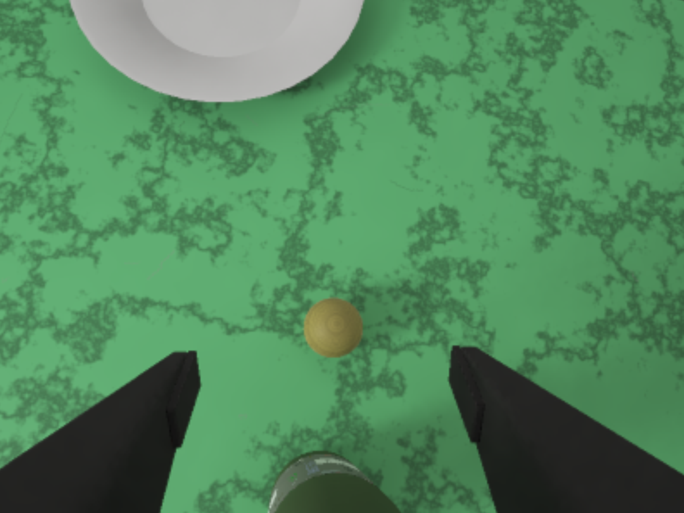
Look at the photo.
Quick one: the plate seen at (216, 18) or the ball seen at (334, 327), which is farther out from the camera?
the plate
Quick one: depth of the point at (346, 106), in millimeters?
280 millimetres
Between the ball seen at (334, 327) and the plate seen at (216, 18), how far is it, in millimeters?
177 millimetres
